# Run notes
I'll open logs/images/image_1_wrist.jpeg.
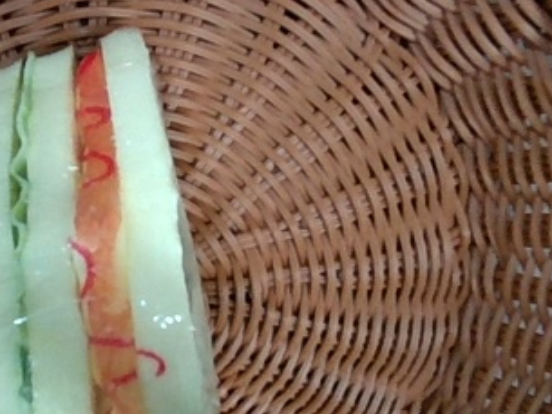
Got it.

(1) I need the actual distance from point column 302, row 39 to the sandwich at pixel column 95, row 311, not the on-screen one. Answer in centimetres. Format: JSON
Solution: {"result_cm": 10.4}
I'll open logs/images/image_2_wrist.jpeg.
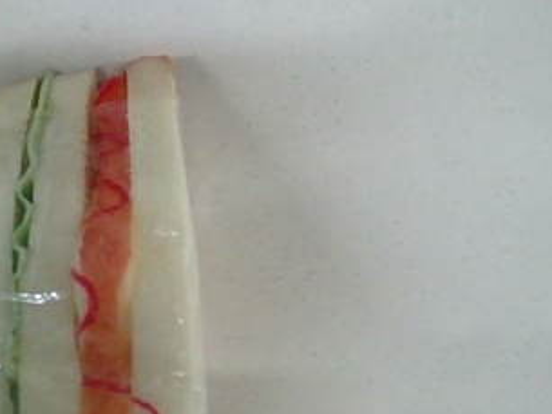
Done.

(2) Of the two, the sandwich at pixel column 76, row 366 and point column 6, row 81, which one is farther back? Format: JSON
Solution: {"result": "point column 6, row 81"}
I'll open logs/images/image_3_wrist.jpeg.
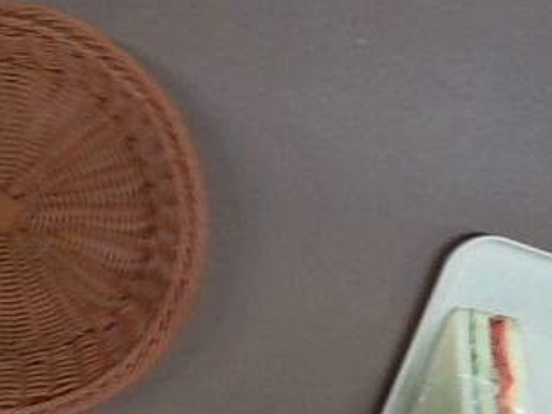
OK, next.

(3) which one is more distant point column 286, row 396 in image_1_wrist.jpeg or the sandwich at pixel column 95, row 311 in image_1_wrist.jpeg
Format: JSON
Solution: {"result": "point column 286, row 396 in image_1_wrist.jpeg"}
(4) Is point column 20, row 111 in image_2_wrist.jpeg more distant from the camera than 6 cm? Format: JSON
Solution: {"result": true}
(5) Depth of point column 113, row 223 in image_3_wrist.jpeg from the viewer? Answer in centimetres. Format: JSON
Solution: {"result_cm": 49.8}
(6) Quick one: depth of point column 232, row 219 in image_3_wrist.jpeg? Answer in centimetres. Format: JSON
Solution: {"result_cm": 52.4}
